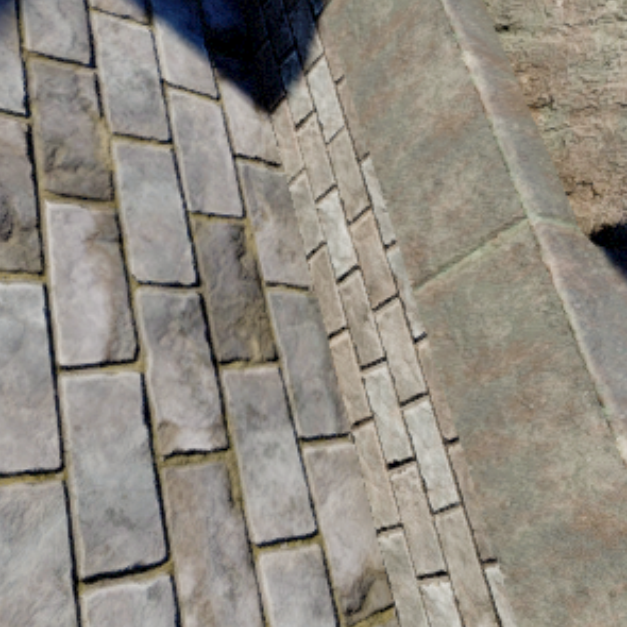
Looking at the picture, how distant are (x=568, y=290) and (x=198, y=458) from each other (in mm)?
1289

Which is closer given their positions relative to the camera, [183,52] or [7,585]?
[7,585]

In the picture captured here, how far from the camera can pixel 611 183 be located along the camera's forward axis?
214 cm

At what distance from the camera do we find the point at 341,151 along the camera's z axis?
278cm

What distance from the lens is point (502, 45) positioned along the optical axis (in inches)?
97.7

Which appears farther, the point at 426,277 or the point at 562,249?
the point at 426,277

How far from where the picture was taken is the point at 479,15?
2.48m

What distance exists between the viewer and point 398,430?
2.48 metres

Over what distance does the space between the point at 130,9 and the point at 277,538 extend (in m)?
2.30

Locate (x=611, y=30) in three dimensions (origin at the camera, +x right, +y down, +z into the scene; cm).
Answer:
(97, -92, 215)

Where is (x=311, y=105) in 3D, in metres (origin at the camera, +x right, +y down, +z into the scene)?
(0.00, -0.91, 2.95)

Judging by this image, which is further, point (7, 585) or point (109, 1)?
point (109, 1)

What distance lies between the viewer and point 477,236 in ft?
7.24

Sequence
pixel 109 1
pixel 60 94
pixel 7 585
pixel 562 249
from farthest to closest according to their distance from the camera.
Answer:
pixel 109 1 > pixel 60 94 > pixel 562 249 > pixel 7 585

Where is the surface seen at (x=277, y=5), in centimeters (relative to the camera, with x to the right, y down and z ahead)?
(-17, -146, 318)

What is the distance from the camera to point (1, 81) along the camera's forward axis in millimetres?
2396

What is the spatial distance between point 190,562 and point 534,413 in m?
1.13

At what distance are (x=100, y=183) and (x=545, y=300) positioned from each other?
161cm

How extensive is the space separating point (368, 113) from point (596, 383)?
136 centimetres

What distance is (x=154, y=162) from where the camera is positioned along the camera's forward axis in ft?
8.71

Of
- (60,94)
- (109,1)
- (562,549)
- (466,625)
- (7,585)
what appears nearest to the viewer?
(7,585)

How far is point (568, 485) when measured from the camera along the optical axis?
6.33 feet

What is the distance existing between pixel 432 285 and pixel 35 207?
1375 mm
